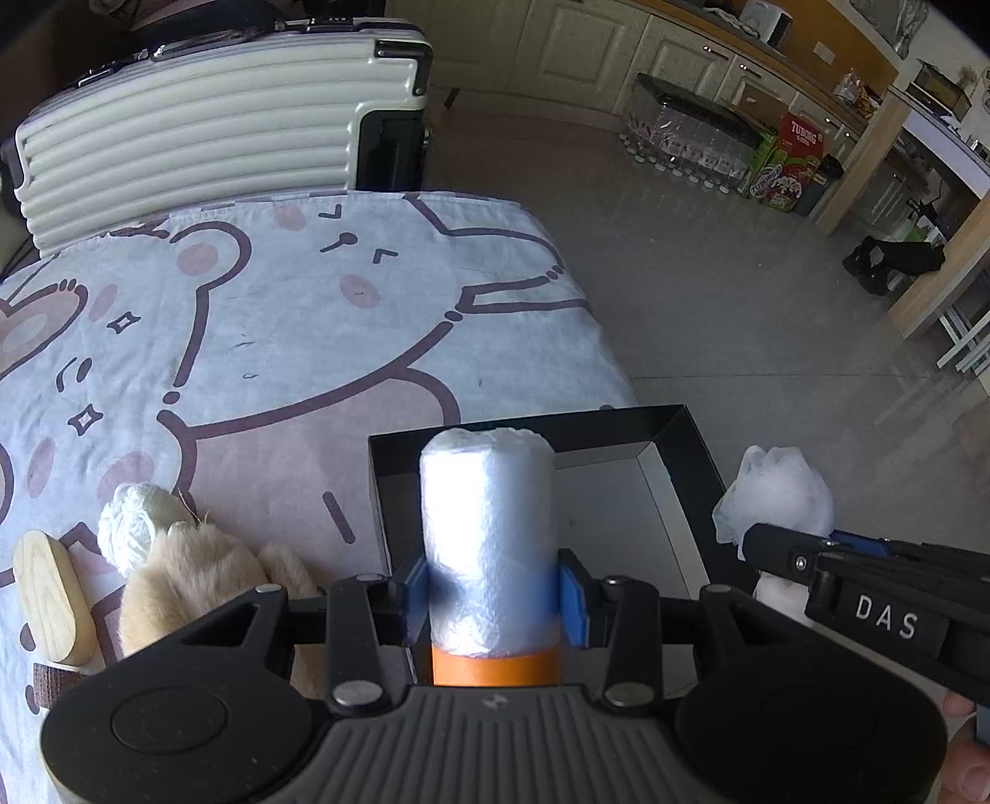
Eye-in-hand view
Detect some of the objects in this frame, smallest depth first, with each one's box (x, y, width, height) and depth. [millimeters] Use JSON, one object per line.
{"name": "beige plush toy", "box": [119, 522, 206, 176], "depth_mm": 167}
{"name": "white yarn ball", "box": [97, 482, 97, 96], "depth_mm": 190}
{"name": "black open box", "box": [369, 405, 389, 289], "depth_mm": 318}
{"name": "red cardboard box", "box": [744, 113, 80, 98], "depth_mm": 1094}
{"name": "black shoe", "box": [843, 236, 34, 41], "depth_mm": 1148}

